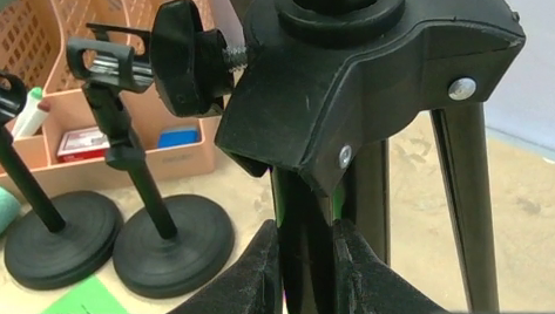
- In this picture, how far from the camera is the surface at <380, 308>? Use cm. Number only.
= 8.0
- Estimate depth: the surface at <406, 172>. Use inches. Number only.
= 20.0
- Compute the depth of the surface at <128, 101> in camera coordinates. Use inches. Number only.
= 21.8
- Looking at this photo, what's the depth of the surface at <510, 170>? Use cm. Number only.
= 48.9
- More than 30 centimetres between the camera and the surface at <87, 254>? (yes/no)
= yes
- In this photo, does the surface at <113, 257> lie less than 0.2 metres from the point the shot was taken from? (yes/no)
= no
